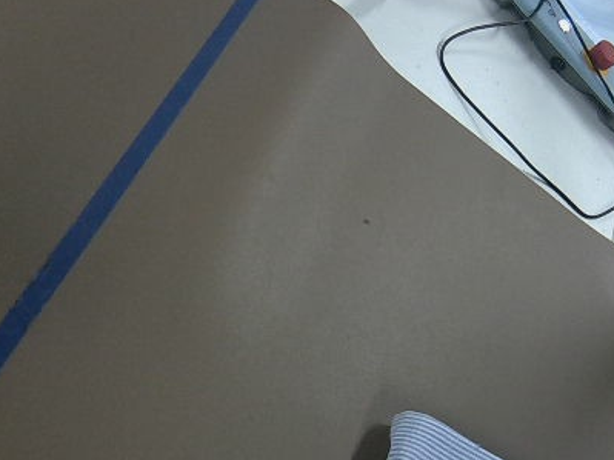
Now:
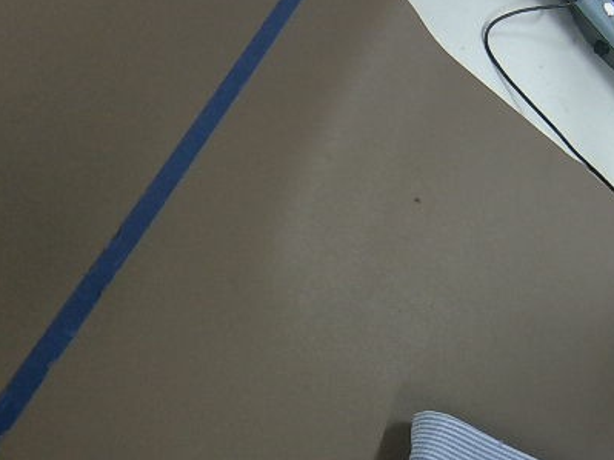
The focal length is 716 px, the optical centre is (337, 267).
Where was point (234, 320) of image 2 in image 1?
[173, 351]
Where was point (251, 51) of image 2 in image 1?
[192, 73]
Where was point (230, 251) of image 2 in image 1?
[168, 279]
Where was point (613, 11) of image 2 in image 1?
[568, 27]
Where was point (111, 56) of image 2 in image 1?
[42, 80]
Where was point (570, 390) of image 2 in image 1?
[527, 411]
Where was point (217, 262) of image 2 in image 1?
[155, 291]
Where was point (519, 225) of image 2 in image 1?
[472, 244]
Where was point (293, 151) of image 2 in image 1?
[236, 174]
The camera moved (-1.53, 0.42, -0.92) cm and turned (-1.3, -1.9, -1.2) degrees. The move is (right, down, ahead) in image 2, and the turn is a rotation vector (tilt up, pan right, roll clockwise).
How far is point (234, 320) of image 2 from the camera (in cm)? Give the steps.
Match in image 1: (173, 351)
Lens distortion: small
Without the rotation = (173, 351) rotated by (1.3, 1.9, 1.2) degrees = (197, 331)
Shift in x = 197 − 234 = -37 px
Pixels from centre = 197 − 337 = -140 px
Depth = (focal length × move right − pixels from centre × move ahead) ÷ shift = (716 × (-1.53) − (-140) × (-0.92)) ÷ (-37) = (-1095.48 − 128.8) ÷ (-37) = -1224.28 ÷ (-37) = 33.1 cm
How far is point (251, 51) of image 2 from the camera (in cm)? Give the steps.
Match in image 1: (192, 73)
Lens distortion: small
Without the rotation = (192, 73) rotated by (1.3, 1.9, 1.2) degrees = (220, 54)
Shift in x = 220 − 251 = -31 px
Pixels from centre = 220 − 337 = -117 px
Depth = (focal length × move right − pixels from centre × move ahead) ÷ shift = (716 × (-1.53) − (-117) × (-0.92)) ÷ (-31) = (-1095.48 − 107.64) ÷ (-31) = -1203.12 ÷ (-31) = 38.8 cm
